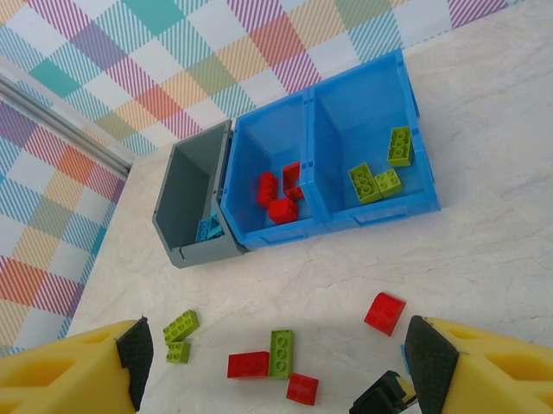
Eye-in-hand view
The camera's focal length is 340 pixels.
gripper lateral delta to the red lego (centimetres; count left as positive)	-13.6
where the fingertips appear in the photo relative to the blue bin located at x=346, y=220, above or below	below
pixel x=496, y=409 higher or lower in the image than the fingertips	lower
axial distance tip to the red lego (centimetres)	25.3
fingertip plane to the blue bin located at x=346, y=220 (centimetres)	35.2
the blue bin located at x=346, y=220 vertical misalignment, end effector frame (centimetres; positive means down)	15.3
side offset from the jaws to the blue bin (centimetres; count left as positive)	-10.0
